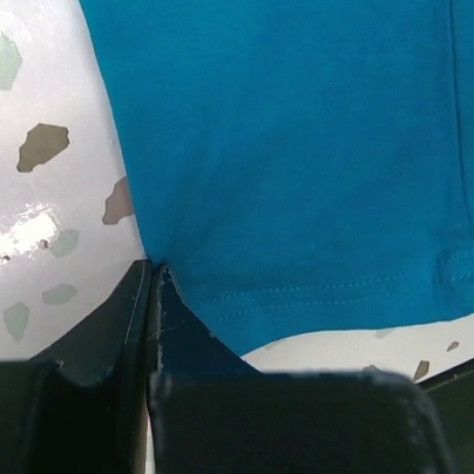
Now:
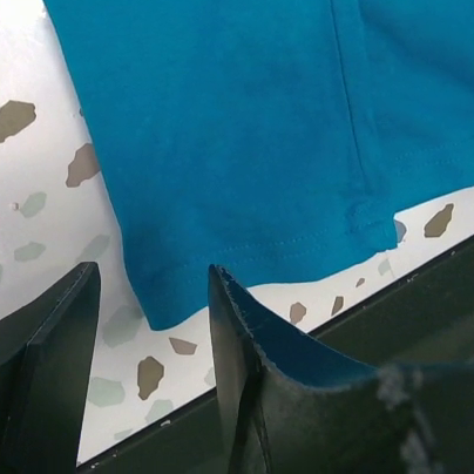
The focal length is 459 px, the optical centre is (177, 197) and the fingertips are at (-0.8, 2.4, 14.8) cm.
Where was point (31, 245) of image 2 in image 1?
[60, 287]
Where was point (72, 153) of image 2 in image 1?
[110, 186]
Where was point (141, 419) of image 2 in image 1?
out of view
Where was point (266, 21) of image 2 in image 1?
[358, 11]
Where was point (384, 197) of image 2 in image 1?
out of view
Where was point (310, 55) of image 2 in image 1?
[411, 54]
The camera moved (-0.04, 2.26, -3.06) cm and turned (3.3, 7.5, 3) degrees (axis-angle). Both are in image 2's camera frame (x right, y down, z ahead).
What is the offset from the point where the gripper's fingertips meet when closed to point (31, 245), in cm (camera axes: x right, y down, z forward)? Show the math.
Match in image 1: (60, 287)
Lens distortion: small
With the camera's turn undone = (60, 287) rotated by (-3.3, -7.5, -3) degrees = (-3, 327)
Disparity in y = 327 − 245 = 82 px
Pixels from centre = 327 − 197 = 130 px
Depth = (focal length × move down − pixels from centre × move ahead) / disparity = (459 × 2.26 − 130 × (-3.06)) / 82 = (1037.34 − (-397.8)) / 82 = 1435.14 / 82 = 17.5 cm
Right of the camera = (x − centre x) × depth / focal length = (31 − 177) × 17.5 / 459 = -5.6 cm
Down from the camera = (y − centre y) × depth / focal length = (245 − 197) × 17.5 / 459 = 1.8 cm
Offset = (right, down, depth) − fingertips = (-5.6, 1.8, 17.5) − (-0.8, 2.4, 14.8) = (-4.8, -0.6, 2.7) cm
Between the fingers? no
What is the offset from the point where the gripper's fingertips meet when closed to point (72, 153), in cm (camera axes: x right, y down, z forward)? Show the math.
Match in image 1: (110, 186)
Lens distortion: small
With the camera's turn undone = (110, 186) rotated by (-3.3, -7.5, -3) degrees = (47, 218)
Disparity in y = 218 − 153 = 65 px
Pixels from centre = 218 − 197 = 21 px
Depth = (focal length × move down − pixels from centre × move ahead) / disparity = (459 × 2.26 − 21 × (-3.06)) / 65 = (1037.34 − (-64.26)) / 65 = 1101.6 / 65 = 16.9 cm
Right of the camera = (x − centre x) × depth / focal length = (72 − 177) × 16.9 / 459 = -3.9 cm
Down from the camera = (y − centre y) × depth / focal length = (153 − 197) × 16.9 / 459 = -1.6 cm
Offset = (right, down, depth) − fingertips = (-3.9, -1.6, 16.9) − (-0.8, 2.4, 14.8) = (-3.1, -4.0, 2.1) cm
Between the fingers? no
